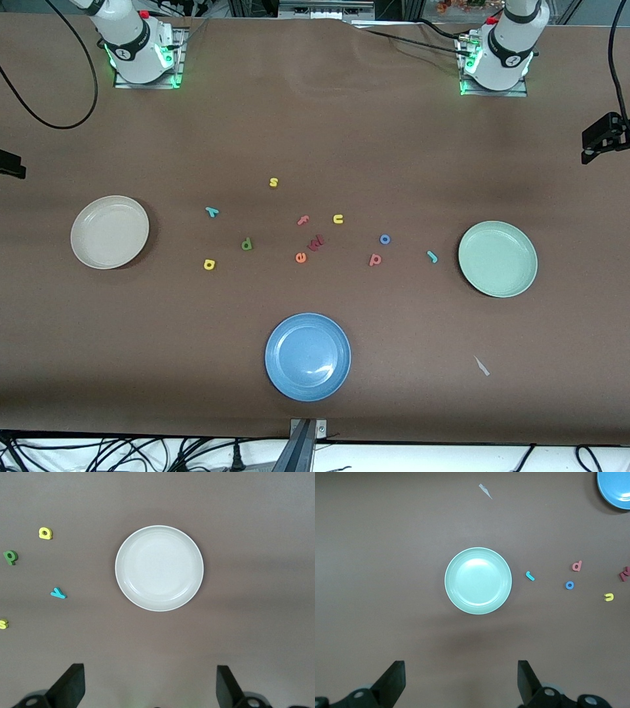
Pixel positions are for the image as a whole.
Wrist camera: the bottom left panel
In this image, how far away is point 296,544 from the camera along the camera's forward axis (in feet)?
1.601

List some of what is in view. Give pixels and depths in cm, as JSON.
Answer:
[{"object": "beige plate", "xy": [159, 567], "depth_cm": 52.2}]

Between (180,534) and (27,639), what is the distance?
0.487 meters

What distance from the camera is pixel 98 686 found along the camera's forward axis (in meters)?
0.656

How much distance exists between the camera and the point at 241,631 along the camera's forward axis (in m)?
0.568

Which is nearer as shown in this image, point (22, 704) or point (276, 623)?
point (22, 704)

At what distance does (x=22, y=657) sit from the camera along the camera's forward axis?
2.083 ft

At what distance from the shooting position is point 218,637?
22.78 inches

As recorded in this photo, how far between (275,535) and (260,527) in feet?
0.129

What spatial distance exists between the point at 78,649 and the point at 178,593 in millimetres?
315

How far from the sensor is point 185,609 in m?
0.556

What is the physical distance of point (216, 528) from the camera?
48.8cm

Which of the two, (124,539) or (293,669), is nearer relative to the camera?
(124,539)

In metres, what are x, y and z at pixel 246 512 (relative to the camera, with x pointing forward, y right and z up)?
(0.473, 0.192, 0.167)

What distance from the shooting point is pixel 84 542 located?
51.6 cm

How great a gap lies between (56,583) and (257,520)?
488 millimetres

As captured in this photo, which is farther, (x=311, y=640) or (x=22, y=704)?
(x=311, y=640)

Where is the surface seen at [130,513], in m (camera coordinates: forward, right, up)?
(0.489, -0.058, 0.165)
